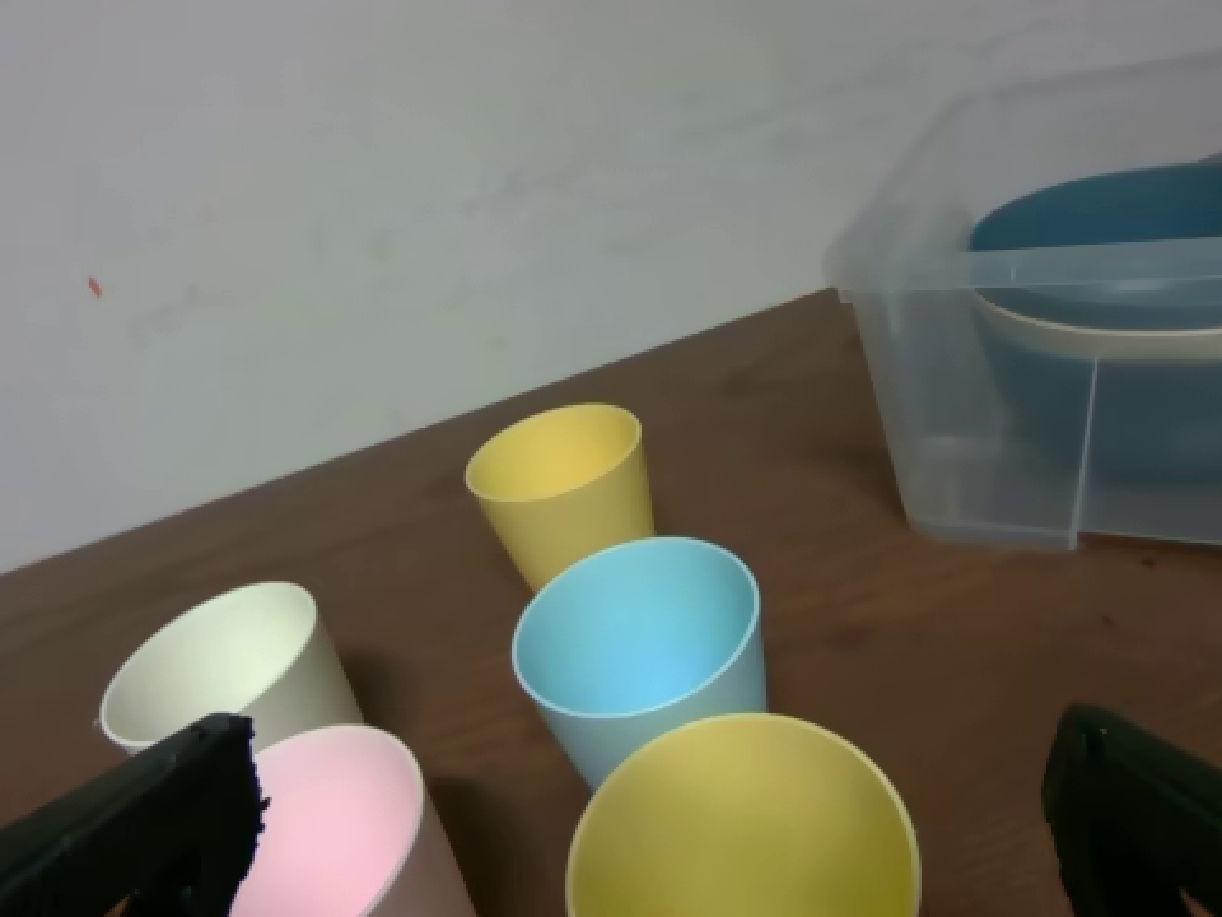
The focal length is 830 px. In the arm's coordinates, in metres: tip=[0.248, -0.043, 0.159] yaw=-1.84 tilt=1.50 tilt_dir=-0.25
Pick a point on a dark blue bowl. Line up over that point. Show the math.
Dark blue bowl: at (1185, 416)
Spot straight below the gripper: below the picture
Offset right in the picture ≈ 0.176 m
Offset up in the picture ≈ 0.191 m
Picture right, in the arm's axes = (cos(yaw), sin(yaw)) = (cos(-1.84), sin(-1.84)) = (-0.266, -0.964)
Picture up, in the arm's axes = (-sin(yaw), cos(yaw)) = (0.964, -0.266)
Move = offset right * picture right + offset up * picture up = 0.176 * (-0.266, -0.964) + 0.191 * (0.964, -0.266) = (0.137, -0.220) m
New position = tip + move = (0.248, -0.043) + (0.137, -0.220) = (0.385, -0.263) m
Distance to move = sqrt(0.137^2 + (-0.220)^2) = 0.259 m
Lined up before the move (within 0.02 m)? 0.259 >= 0.02, so no
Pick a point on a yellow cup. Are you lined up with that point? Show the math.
Yellow cup: at (744, 824)
Spot straight below the gripper: below the picture
Offset right in the picture ≈ 0.003 m
Offset up in the picture ≈ 0.072 m
Picture right, in the arm's axes = (cos(yaw), sin(yaw)) = (cos(-1.84), sin(-1.84)) = (-0.266, -0.964)
Picture up, in the arm's axes = (-sin(yaw), cos(yaw)) = (0.964, -0.266)
Move = offset right * picture right + offset up * picture up = 0.003 * (-0.266, -0.964) + 0.072 * (0.964, -0.266) = (0.069, -0.022) m
New position = tip + move = (0.248, -0.043) + (0.069, -0.022) = (0.317, -0.065) m
Distance to move = sqrt(0.069^2 + (-0.022)^2) = 0.072 m
Lined up (within 0.02 m)? 0.072 >= 0.02, so no
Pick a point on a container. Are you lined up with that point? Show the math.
Container: at (1134, 263)
Spot straight below the gripper: below the picture
Offset right in the picture ≈ 0.154 m
Offset up in the picture ≈ 0.188 m
Picture right, in the arm's axes = (cos(yaw), sin(yaw)) = (cos(-1.84), sin(-1.84)) = (-0.266, -0.964)
Picture up, in the arm's axes = (-sin(yaw), cos(yaw)) = (0.964, -0.266)
Move = offset right * picture right + offset up * picture up = 0.154 * (-0.266, -0.964) + 0.188 * (0.964, -0.266) = (0.140, -0.198) m
New position = tip + move = (0.248, -0.043) + (0.140, -0.198) = (0.388, -0.241) m
Distance to move = sqrt(0.140^2 + (-0.198)^2) = 0.242 m
Lined up (within 0.02 m)? 0.242 >= 0.02, so no
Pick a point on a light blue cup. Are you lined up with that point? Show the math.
Light blue cup: at (637, 650)
Spot straight below the gripper: below the picture
Offset right in the picture ≈ -0.028 m
Offset up in the picture ≈ 0.157 m
Picture right, in the arm's axes = (cos(yaw), sin(yaw)) = (cos(-1.84), sin(-1.84)) = (-0.266, -0.964)
Picture up, in the arm's axes = (-sin(yaw), cos(yaw)) = (0.964, -0.266)
Move = offset right * picture right + offset up * picture up = -0.028 * (-0.266, -0.964) + 0.157 * (0.964, -0.266) = (0.159, -0.015) m
New position = tip + move = (0.248, -0.043) + (0.159, -0.015) = (0.407, -0.058) m
Distance to move = sqrt(0.159^2 + (-0.015)^2) = 0.160 m
Lined up (within 0.02 m)? 0.160 >= 0.02, so no
